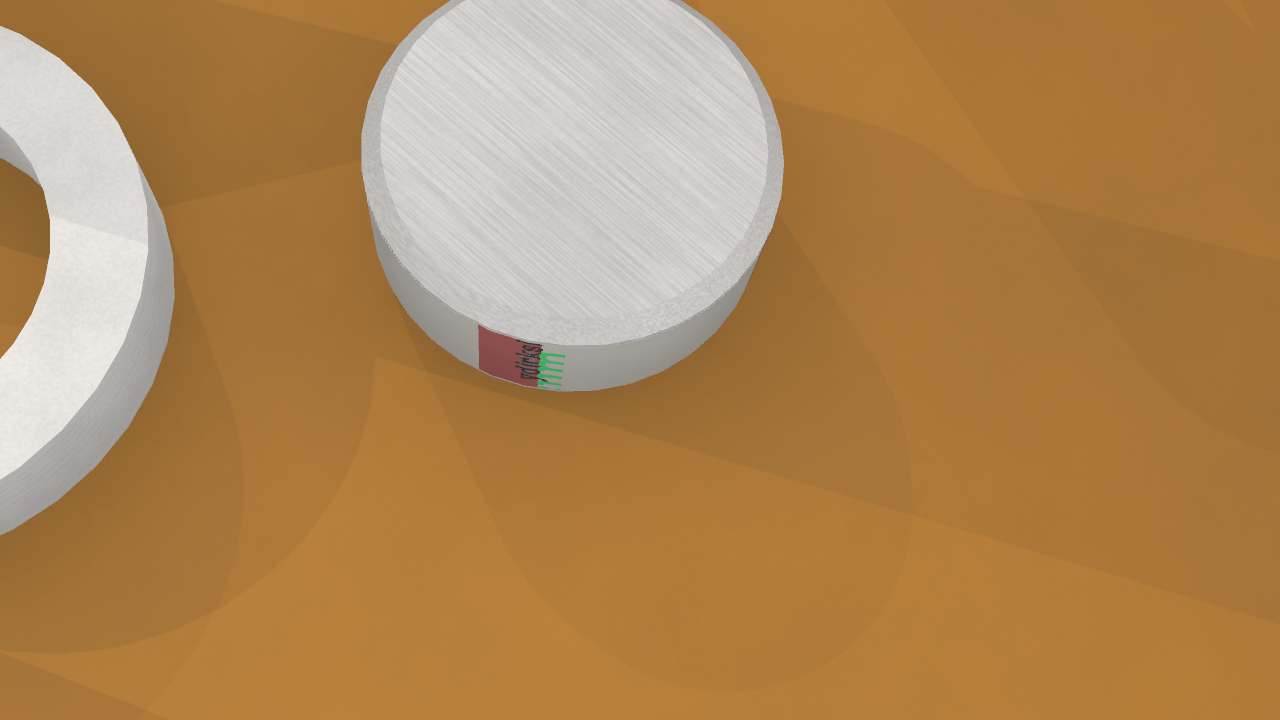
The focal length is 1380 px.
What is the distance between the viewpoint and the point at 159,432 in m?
0.28

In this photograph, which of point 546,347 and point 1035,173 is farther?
point 1035,173

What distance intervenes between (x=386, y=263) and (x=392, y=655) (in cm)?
7.8

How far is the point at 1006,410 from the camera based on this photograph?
0.989ft

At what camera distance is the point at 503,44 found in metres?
0.28

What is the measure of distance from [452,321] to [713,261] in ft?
0.17

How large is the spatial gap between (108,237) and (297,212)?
0.04 metres

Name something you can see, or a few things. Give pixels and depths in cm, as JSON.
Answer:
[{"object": "can", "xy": [570, 184], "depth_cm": 27.1}]

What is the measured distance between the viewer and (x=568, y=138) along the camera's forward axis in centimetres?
27.4

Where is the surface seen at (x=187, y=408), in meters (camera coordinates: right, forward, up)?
(-0.093, 0.283, -0.010)

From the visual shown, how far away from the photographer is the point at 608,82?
0.28 m

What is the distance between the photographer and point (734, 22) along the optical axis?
329 mm

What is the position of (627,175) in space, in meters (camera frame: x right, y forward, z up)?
(-0.002, 0.273, 0.036)

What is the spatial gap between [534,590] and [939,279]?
114 millimetres

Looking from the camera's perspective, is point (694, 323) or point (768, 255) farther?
point (768, 255)

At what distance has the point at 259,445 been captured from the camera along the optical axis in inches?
11.11

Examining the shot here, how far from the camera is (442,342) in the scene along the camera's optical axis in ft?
0.94
